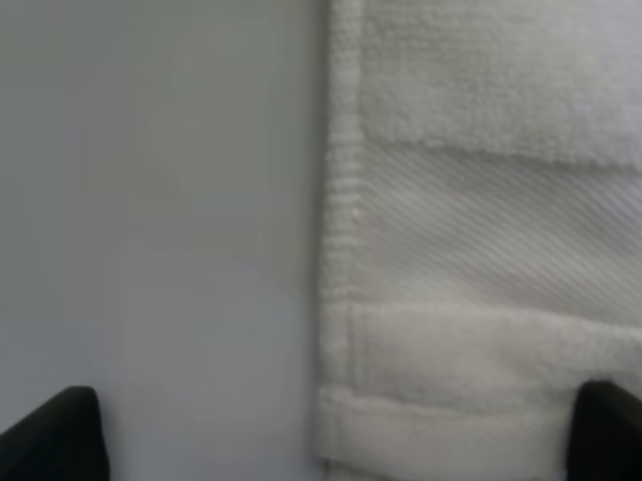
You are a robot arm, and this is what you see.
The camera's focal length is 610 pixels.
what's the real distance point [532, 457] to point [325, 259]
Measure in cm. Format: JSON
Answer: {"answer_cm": 5.6}
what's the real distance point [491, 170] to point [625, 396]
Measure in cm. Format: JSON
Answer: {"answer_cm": 4.4}
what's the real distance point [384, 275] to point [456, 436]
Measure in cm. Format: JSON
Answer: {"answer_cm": 3.5}
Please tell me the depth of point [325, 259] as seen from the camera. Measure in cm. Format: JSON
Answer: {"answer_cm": 10.4}
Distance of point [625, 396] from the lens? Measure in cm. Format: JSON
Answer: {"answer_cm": 10.1}
